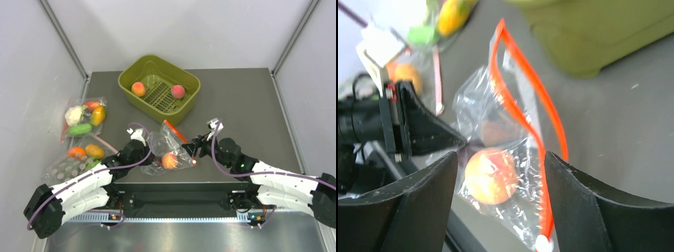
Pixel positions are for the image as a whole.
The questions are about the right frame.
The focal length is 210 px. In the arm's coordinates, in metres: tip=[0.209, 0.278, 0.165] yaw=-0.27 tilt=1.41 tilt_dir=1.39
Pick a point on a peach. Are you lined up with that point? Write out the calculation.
Peach: at (490, 176)
Spot straight below the gripper: (557, 194)
Offset right in the picture ≈ -0.067 m
Offset up in the picture ≈ 0.018 m
Picture right, in the arm's axes = (cos(yaw), sin(yaw)) = (cos(-0.27), sin(-0.27)) = (0.964, -0.267)
Picture up, in the arm's axes = (-sin(yaw), cos(yaw)) = (0.267, 0.964)
Move = offset right * picture right + offset up * picture up = -0.067 * (0.964, -0.267) + 0.018 * (0.267, 0.964) = (-0.060, 0.035) m
New position = tip + move = (0.209, 0.278) + (-0.060, 0.035) = (0.149, 0.313) m
Length of the move = sqrt((-0.060)^2 + 0.035^2) = 0.069 m
Lined up (within 0.02 m)? 0.069 >= 0.02, so no
